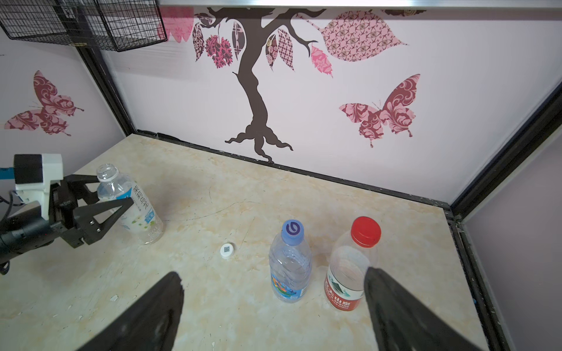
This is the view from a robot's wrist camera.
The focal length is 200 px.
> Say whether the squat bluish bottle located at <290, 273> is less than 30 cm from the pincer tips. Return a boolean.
True
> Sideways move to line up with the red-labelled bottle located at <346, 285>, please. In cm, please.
10.2 cm to the right
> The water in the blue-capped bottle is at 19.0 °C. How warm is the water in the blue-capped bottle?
19.0 °C
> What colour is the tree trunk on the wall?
The tree trunk is brown.
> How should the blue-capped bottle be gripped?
Gently around its body
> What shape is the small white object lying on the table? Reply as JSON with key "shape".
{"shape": "round"}
